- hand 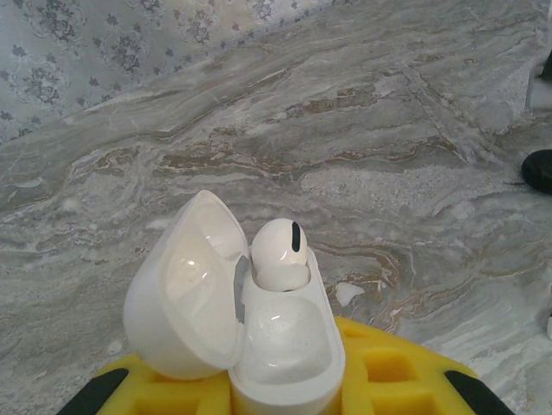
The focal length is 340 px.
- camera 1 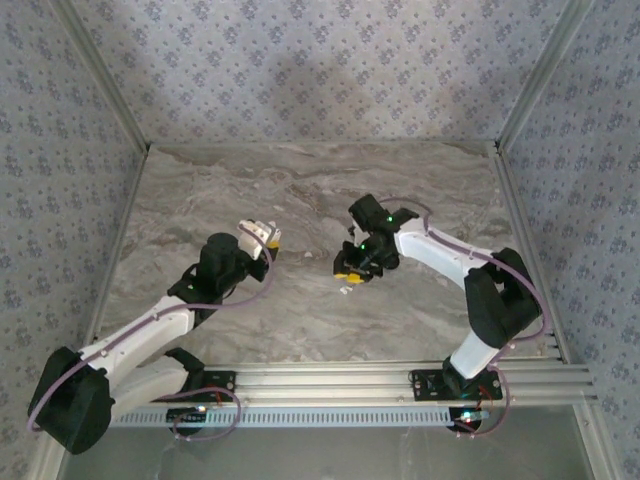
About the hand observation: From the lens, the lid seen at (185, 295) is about 5.9 cm away.
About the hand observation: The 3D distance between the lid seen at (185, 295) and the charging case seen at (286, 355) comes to 2.1 cm.
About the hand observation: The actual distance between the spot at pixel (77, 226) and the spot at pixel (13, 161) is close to 15.6 cm.
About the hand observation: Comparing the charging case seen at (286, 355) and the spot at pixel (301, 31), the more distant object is the spot at pixel (301, 31).
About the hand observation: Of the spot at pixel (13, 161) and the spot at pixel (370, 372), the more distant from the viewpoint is the spot at pixel (13, 161).
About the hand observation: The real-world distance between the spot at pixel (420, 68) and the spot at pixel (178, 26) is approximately 34.1 cm.
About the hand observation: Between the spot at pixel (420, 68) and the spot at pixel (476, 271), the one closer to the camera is the spot at pixel (476, 271).
